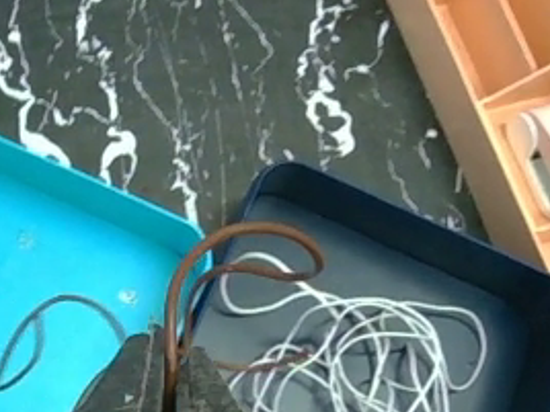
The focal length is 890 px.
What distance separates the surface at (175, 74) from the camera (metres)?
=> 0.529
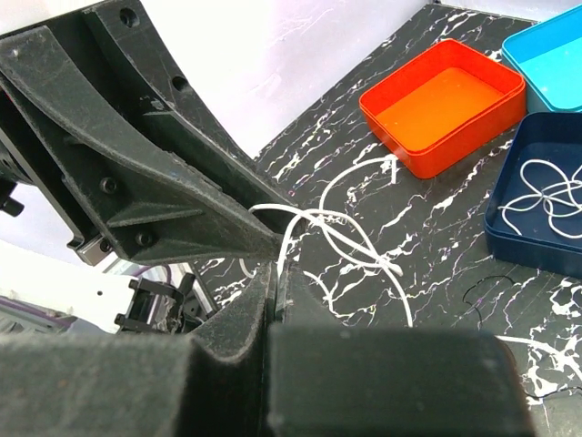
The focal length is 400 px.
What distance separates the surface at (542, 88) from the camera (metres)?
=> 0.562
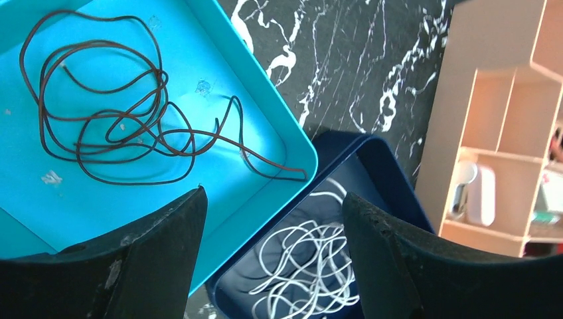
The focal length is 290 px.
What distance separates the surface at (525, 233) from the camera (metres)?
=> 0.285
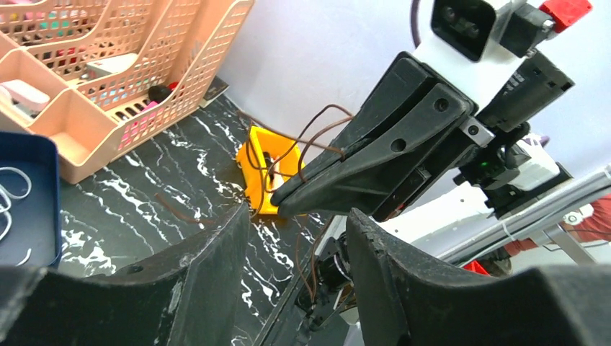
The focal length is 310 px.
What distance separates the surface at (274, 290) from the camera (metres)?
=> 0.528
